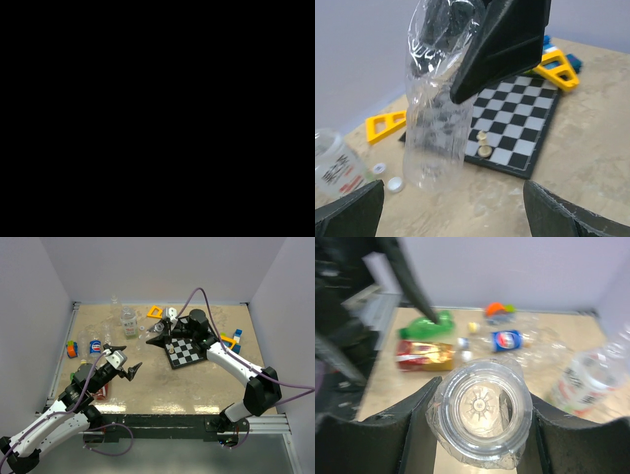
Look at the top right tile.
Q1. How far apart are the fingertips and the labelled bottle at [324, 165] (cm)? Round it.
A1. 30 cm

